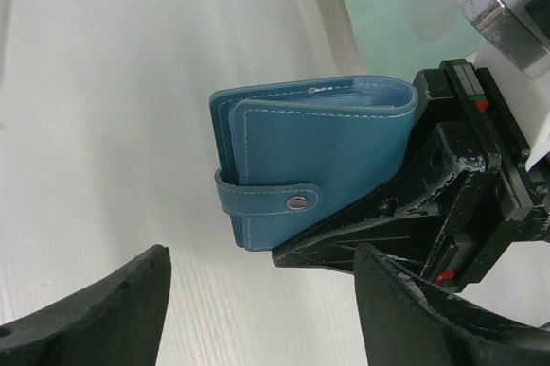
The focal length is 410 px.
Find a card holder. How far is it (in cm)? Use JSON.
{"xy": [311, 135], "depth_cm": 16.1}
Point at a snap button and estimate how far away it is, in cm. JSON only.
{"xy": [297, 202], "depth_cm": 18.9}
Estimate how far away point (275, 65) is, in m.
0.355
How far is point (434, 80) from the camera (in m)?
0.170
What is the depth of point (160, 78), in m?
0.311
